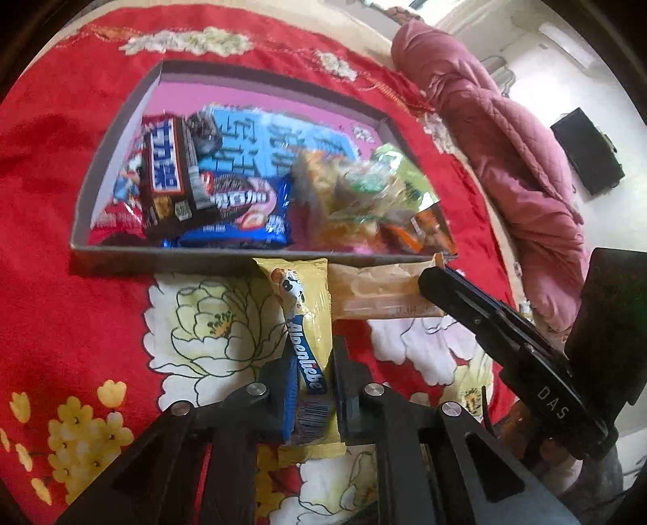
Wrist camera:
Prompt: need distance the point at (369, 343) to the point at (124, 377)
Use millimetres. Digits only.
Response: 160

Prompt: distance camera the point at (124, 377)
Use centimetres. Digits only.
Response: 9.2

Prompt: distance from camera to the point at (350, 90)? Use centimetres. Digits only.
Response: 31.4

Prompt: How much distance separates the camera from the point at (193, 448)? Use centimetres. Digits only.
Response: 5.7

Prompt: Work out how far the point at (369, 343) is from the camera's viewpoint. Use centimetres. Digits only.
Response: 17.5

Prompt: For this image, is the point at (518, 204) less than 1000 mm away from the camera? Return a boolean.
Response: True

